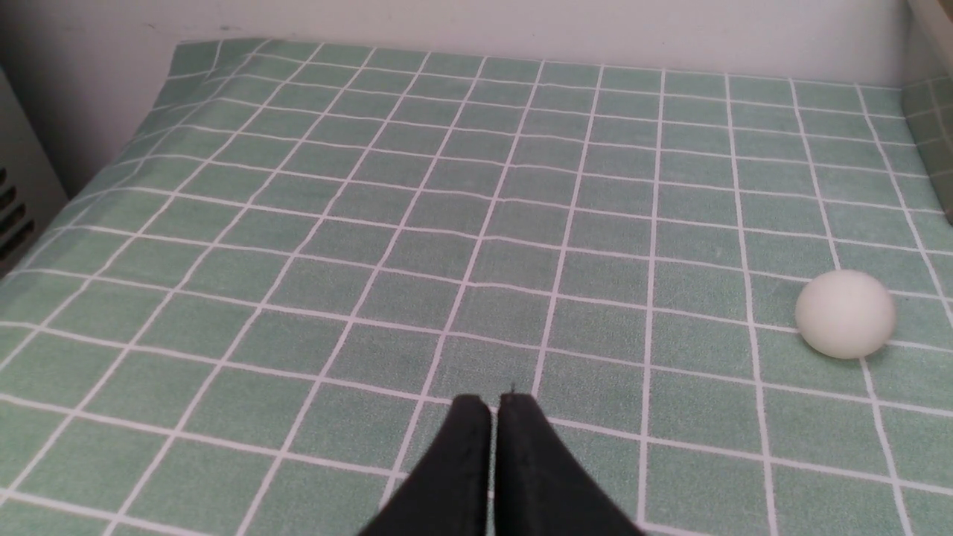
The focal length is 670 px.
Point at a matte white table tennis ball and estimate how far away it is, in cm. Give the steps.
Location: (845, 313)
Edge pixels: (845, 270), (845, 358)
Apparent size = 358 − 270 = 88 px
Physical size ≈ 3.7 cm
Distance = focal length × physical size ÷ apparent size = 670 × 3.7 ÷ 88 = 28.2 cm
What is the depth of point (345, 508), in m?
0.24
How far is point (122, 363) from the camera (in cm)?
29.5
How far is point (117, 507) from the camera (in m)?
0.24
